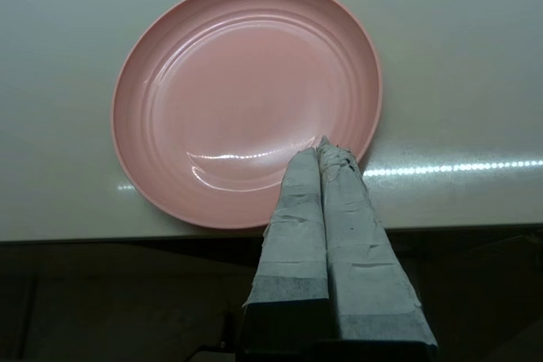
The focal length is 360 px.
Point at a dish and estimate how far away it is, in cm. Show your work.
Location: (242, 96)
Edges: (127, 175), (359, 23)
Apparent span = √((359 - 127)² + (175 - 23)²) = 277 px
Actual span ≈ 19.5 cm
Distance = focal length · actual span / apparent span = 360 · 19.5 / 277 = 25.3 cm
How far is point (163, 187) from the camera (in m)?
0.259
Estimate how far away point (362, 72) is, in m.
0.262
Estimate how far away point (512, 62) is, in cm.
25.9
